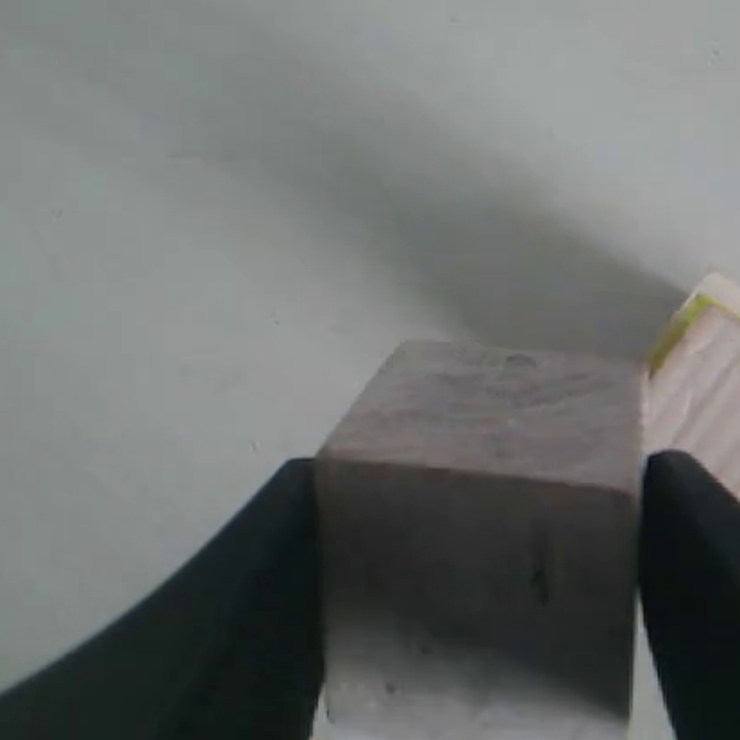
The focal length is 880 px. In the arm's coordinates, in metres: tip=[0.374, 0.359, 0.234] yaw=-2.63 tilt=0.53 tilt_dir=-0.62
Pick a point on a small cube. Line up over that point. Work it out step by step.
Small cube: pixel (479, 544)
Going straight down, the gripper lands at: (487, 524)
Gap right in the image: about 0.003 m
Gap up in the image: about 0.001 m
Image right, in the arm's axes = (cos(yaw), sin(yaw)) = (cos(-2.63), sin(-2.63)) = (-0.872, -0.490)
Image up, in the arm's axes = (-sin(yaw), cos(yaw)) = (0.490, -0.872)
Move = gap right * image right + gap up * image up = 0.003 * (-0.872, -0.490) + 0.001 * (0.490, -0.872) = (-0.002, -0.002) m
New position = tip + move = (0.374, 0.359) + (-0.002, -0.002) = (0.372, 0.357) m
Length of the move = sqrt((-0.002)^2 + (-0.002)^2) = 0.003 m
Lined up before the move (within 0.02 m)? 0.003 < 0.02, so yes
